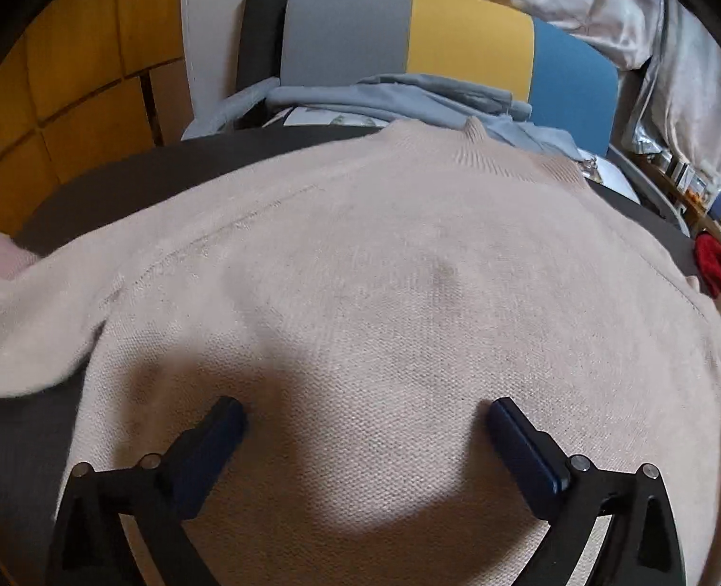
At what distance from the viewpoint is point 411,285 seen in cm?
15.3

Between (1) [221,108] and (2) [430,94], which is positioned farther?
(2) [430,94]

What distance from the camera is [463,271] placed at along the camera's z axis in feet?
0.524

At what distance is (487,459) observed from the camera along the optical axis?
97 mm

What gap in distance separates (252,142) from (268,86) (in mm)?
542

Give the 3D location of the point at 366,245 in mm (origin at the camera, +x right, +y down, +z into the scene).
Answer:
(4, -28, 173)

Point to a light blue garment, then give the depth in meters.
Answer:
(403, 98), 0.567 meters

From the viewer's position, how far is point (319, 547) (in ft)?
0.247

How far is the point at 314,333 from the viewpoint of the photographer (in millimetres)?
133

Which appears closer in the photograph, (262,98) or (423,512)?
(423,512)

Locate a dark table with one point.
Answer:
(141, 169)

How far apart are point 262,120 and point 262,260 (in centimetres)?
70.4

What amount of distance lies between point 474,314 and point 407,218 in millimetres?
84

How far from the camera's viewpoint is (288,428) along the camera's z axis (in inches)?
4.15

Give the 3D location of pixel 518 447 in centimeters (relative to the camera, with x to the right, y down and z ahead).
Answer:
(5.2, 5.0, 7.6)

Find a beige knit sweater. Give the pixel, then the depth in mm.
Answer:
(389, 274), 158 mm

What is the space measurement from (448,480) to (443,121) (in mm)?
658

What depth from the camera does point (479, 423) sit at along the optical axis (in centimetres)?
10.7

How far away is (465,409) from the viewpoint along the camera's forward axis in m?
0.111

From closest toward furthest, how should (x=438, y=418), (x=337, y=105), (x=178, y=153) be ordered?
(x=438, y=418)
(x=178, y=153)
(x=337, y=105)
